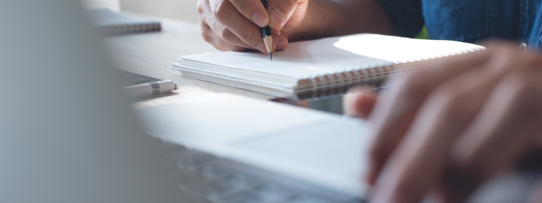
The actual length of the white paper page seen at (327, 54) is close to 9.3 inches.
Lengthwise, the spiral notebook seen at (321, 63) comes in at around 8.7 inches.
Looking through the camera, the white pen seen at (149, 88) is about 16.9 inches away.
The true width of the white pen seen at (149, 88) is 0.3 inches.
